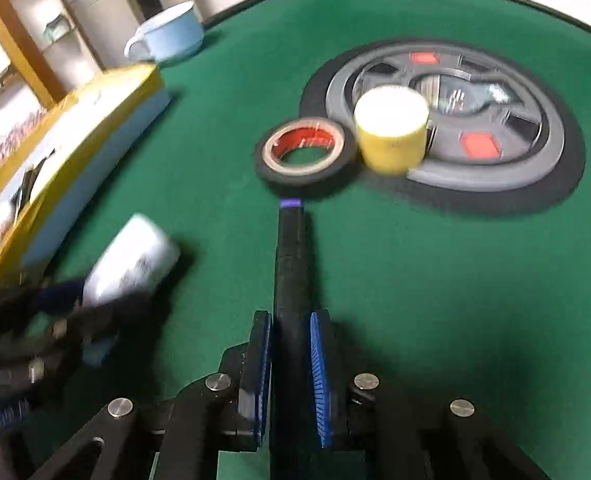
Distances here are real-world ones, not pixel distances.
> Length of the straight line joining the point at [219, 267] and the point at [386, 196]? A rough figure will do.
11 centimetres.
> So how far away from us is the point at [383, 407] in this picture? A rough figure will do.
7 centimetres.
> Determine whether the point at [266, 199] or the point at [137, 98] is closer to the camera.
The point at [266, 199].
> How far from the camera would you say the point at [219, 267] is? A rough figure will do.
18 centimetres.
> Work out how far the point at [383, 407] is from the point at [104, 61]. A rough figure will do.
216 centimetres.
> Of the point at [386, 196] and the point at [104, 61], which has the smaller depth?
The point at [386, 196].
